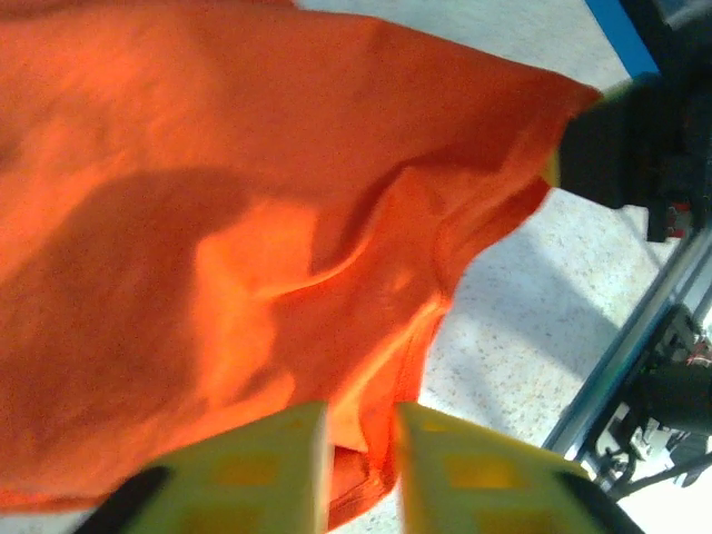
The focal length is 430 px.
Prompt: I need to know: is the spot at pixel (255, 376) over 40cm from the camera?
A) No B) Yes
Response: A)

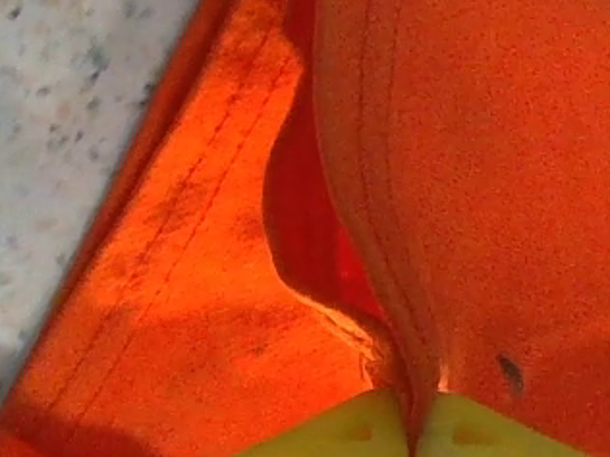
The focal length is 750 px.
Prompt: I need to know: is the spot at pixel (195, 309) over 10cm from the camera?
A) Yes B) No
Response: A)

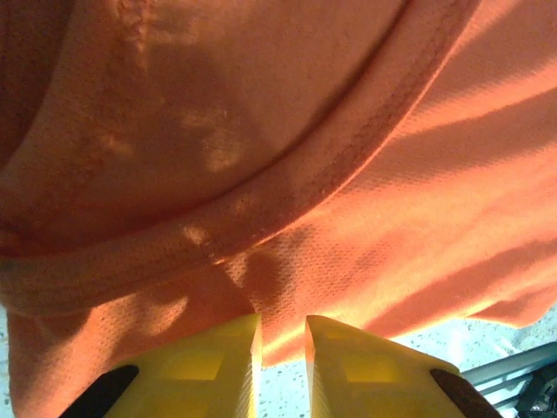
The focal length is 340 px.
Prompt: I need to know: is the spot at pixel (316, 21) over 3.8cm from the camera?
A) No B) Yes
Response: B)

